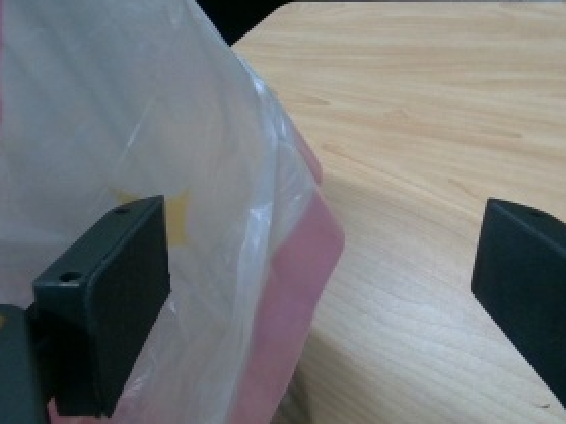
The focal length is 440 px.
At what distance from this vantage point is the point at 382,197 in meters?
0.32

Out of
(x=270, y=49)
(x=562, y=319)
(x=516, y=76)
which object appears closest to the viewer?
(x=562, y=319)

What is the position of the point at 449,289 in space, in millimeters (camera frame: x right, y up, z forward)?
(96, -45, 257)

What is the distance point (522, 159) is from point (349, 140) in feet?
0.44

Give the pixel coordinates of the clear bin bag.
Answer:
(51,114)

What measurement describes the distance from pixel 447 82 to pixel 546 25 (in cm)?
10.7

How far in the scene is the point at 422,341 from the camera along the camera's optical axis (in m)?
0.24

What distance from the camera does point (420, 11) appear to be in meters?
0.49

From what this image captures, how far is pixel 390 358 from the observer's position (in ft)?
0.80

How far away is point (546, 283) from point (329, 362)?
18.9 cm

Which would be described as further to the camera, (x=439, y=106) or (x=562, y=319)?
(x=439, y=106)

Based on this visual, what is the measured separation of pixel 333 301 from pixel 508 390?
0.10 m

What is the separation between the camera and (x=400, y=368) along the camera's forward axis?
237mm

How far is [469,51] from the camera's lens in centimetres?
40.8

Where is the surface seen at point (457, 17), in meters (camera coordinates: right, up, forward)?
(0.181, 0.203, 0.455)

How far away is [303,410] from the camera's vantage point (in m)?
0.24

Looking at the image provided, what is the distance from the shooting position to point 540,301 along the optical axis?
0.265ft

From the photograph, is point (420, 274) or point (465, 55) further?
point (465, 55)
